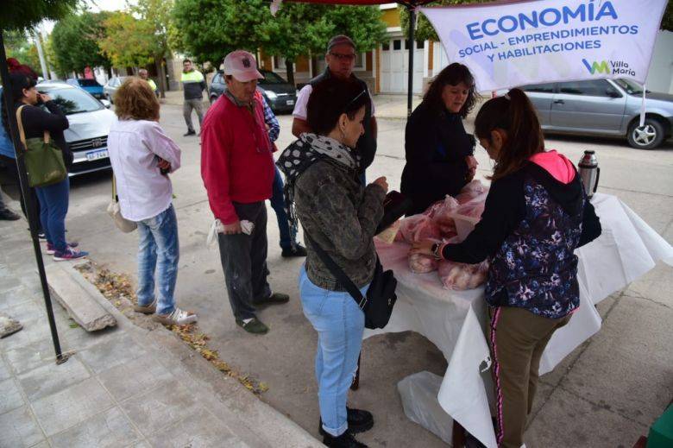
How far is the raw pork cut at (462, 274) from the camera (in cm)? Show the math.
Edge pixels: (438, 273), (486, 273)
True size parallel to the image plane ≈ 21.6 cm
Size in the image = 486 - 438 = 48 px
Focal length ≈ 450 px
Distance from the camera = focal length × true size / size in the image = 450 × 21.6 / 48 = 202.5 cm
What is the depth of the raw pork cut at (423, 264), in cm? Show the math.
Edge pixels: (408, 261), (437, 266)
True size parallel to the image plane ≈ 14.4 cm
Size in the image = √((437 - 408)² + (266 - 261)²) = 29 px
Distance from the camera = focal length × true size / size in the image = 450 × 14.4 / 29 = 223.4 cm
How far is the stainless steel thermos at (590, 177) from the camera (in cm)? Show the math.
Edge pixels: (583, 151), (595, 192)
True size parallel to the image plane ≈ 26.7 cm
Size in the image = √((595 - 583)² + (192 - 151)²) = 43 px
Distance from the camera = focal length × true size / size in the image = 450 × 26.7 / 43 = 279.4 cm
